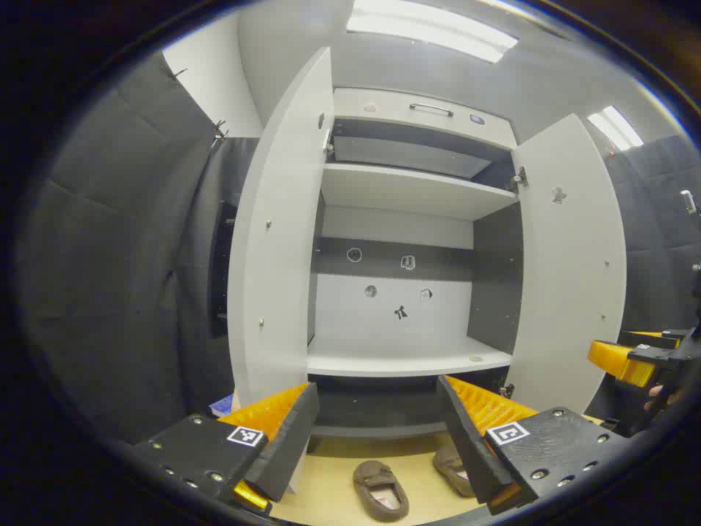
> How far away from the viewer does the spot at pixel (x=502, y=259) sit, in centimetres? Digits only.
55.0
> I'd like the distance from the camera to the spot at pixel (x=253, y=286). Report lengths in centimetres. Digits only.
19.5
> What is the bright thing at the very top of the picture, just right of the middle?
It is a lit ceiling light.
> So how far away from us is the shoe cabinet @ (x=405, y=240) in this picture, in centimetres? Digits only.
72.0
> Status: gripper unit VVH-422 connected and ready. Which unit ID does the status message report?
VVH-422
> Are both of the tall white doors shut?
No, both doors are standing open.
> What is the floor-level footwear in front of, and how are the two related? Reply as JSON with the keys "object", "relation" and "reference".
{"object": "brown shoes", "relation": "in front of", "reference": "white cabinet"}
